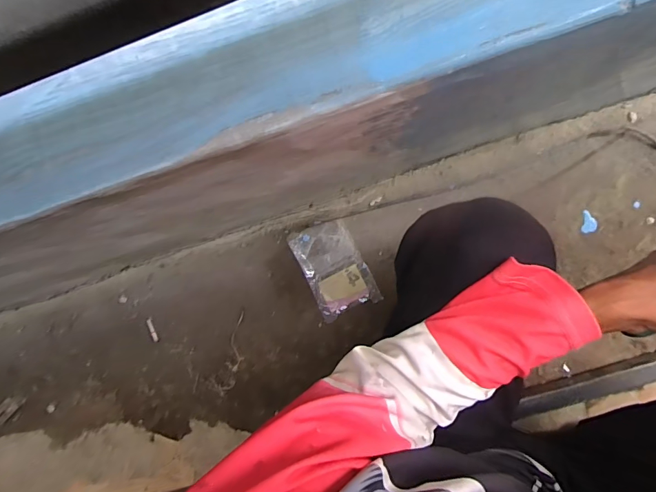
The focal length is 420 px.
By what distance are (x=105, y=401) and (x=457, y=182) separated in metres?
0.800

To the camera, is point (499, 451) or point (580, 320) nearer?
point (580, 320)

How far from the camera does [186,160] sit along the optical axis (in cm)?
30.1

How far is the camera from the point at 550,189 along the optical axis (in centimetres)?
68.9

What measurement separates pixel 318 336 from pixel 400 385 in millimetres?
430

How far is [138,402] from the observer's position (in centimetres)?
85.6

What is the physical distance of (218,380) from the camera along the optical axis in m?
0.808

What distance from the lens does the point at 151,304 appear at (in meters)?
0.849

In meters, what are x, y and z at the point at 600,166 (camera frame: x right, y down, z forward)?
(0.466, -0.136, 0.673)

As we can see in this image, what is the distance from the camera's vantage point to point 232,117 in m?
0.290

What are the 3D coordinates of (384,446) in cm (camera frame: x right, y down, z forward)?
(4.3, 15.0, 31.0)

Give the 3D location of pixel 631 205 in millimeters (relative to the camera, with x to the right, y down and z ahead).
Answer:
(519, -70, 669)

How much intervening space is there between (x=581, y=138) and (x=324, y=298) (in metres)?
0.526

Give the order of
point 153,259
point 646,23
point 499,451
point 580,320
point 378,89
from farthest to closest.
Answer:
point 153,259 > point 646,23 > point 499,451 > point 580,320 > point 378,89

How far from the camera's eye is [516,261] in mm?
327

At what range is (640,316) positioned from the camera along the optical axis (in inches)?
11.26

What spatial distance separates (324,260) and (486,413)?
382 millimetres

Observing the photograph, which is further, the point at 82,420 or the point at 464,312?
the point at 82,420

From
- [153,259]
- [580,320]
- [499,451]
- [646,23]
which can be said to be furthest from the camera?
[153,259]

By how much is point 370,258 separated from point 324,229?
10.1 centimetres

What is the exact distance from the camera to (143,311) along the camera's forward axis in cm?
85.0

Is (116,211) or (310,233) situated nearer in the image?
(116,211)

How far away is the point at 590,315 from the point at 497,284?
7.1cm
